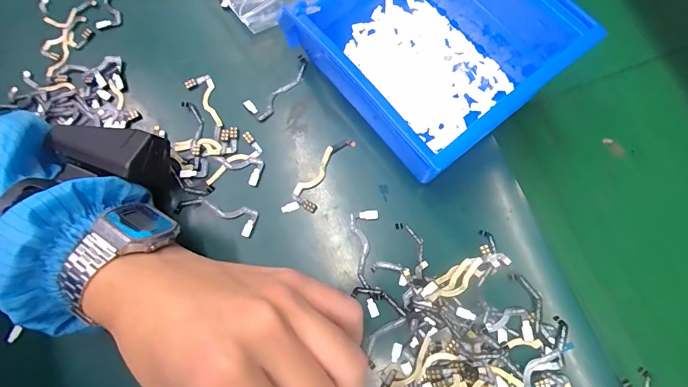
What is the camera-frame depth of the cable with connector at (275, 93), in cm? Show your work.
Edges: (247, 111), (307, 61)
Actual size across the view: about 5.3 cm
Size in the image = sqrt((307 - 247)^2 + (111 - 61)^2) = 78 px
Focal length: about 410 px
Depth = focal length * actual size / size in the image = 410 * 5.3 / 78 = 27.9 cm
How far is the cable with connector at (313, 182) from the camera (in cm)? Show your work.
Edges: (282, 212), (355, 142)
Actual size across the view: about 6.5 cm
Size in the image = sqrt((355 - 282)^2 + (212 - 142)^2) = 101 px
Depth = focal length * actual size / size in the image = 410 * 6.5 / 101 = 26.4 cm
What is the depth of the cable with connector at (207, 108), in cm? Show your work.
Edges: (187, 80), (219, 139)
Actual size across the view: about 4.6 cm
Size in the image = sqrt((219 - 187)^2 + (139 - 80)^2) = 67 px
Depth = focal length * actual size / size in the image = 410 * 4.6 / 67 = 28.1 cm
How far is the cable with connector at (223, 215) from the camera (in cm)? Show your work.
Edges: (179, 203), (253, 231)
Actual size across the view: about 5.0 cm
Size in the image = sqrt((253 - 179)^2 + (231 - 203)^2) = 79 px
Depth = focal length * actual size / size in the image = 410 * 5.0 / 79 = 25.9 cm
